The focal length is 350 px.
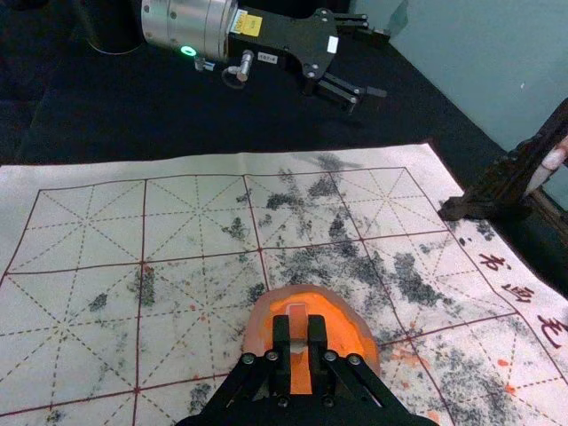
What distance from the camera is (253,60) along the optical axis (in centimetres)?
31.8

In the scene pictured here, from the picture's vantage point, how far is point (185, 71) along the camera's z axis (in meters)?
0.520

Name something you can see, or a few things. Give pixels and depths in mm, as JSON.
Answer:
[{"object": "small block", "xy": [299, 332], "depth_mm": 152}]

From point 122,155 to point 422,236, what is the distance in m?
0.324

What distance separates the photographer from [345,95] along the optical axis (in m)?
0.297

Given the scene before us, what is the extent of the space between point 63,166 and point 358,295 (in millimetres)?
317

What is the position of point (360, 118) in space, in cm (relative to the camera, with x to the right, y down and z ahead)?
(11.0, -13.2, 48.7)

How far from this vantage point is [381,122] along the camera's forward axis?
1.588 feet

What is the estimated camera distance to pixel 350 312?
0.260 metres

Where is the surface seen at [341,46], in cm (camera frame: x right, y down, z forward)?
(11.4, -31.9, 66.5)

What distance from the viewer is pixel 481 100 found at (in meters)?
0.504

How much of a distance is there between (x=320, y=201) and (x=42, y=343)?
0.852ft

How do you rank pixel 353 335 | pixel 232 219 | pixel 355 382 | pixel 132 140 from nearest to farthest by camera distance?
1. pixel 355 382
2. pixel 353 335
3. pixel 232 219
4. pixel 132 140

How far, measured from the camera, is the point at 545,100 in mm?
416

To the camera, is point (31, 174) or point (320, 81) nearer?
point (320, 81)

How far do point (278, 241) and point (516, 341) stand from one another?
0.206m

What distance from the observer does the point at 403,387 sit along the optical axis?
0.240 metres

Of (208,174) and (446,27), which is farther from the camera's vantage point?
(446,27)
